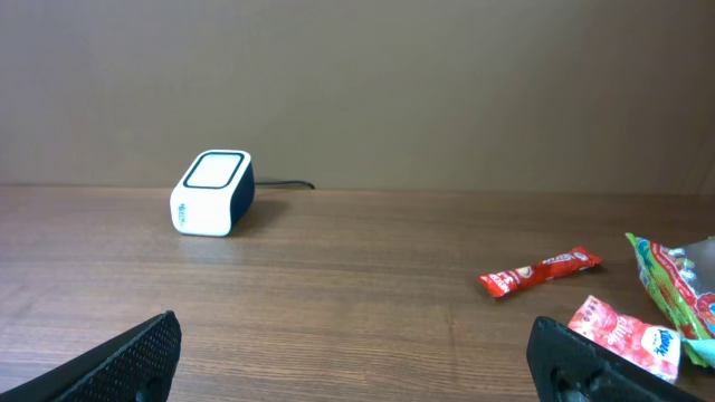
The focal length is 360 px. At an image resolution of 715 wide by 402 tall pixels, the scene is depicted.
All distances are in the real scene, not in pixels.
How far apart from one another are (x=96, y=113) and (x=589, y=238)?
800 mm

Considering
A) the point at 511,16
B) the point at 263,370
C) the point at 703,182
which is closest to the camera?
the point at 263,370

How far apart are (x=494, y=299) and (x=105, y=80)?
0.672m

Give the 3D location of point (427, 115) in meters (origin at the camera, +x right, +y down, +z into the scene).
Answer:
(0.116, -0.133, 0.575)

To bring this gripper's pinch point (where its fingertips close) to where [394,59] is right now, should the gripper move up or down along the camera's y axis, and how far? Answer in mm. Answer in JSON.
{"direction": "up", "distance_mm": 244}

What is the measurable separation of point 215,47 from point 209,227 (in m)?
0.279

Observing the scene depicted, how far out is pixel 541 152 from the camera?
584 mm

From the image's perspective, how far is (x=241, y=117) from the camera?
0.604 m

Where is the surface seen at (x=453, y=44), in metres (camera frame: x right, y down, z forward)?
(0.143, -0.226, 0.524)

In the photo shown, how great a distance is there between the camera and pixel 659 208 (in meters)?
0.555

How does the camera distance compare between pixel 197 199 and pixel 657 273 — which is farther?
pixel 197 199

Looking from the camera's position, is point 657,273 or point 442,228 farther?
point 442,228

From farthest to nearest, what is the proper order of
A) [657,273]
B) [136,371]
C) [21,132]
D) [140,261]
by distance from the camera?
[21,132] > [140,261] > [657,273] > [136,371]

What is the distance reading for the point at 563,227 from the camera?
0.508m

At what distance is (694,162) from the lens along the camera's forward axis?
0.569 metres

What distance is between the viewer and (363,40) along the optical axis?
0.533 metres

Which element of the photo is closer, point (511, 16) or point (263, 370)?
point (263, 370)

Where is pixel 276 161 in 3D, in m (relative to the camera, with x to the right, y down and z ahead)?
(-0.136, -0.067, 0.635)

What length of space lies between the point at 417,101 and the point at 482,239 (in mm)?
234

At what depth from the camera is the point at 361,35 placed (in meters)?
0.530

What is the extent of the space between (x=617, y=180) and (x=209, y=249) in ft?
2.111

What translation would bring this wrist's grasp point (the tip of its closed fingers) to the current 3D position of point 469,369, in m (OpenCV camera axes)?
(0.096, 0.106, 0.205)

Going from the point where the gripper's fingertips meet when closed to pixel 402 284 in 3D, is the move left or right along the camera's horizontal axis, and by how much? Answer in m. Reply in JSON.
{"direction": "right", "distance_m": 0.054}

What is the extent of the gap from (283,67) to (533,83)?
380mm

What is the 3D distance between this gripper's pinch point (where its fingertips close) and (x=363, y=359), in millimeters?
240

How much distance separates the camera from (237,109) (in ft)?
1.965

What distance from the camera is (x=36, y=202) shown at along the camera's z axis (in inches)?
24.74
